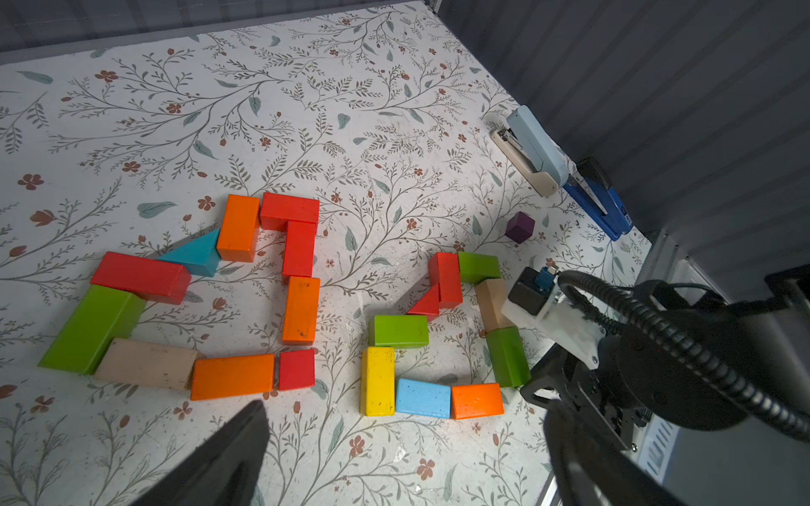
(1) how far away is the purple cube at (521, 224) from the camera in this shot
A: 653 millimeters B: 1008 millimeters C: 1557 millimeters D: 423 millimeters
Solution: D
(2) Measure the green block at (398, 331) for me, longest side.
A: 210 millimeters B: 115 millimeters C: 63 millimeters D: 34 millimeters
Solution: C
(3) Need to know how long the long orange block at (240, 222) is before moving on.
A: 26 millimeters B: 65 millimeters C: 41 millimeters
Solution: B
